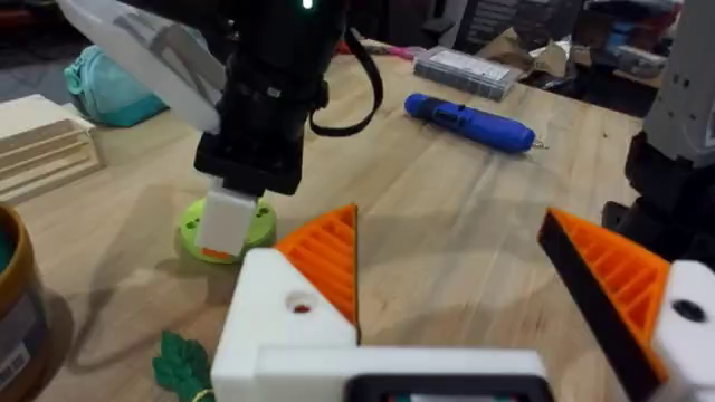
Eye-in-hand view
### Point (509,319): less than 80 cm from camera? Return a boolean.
True

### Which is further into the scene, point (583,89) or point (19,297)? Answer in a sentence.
Point (583,89) is deeper.

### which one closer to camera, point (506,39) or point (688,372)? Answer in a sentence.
Point (688,372) sits closer.

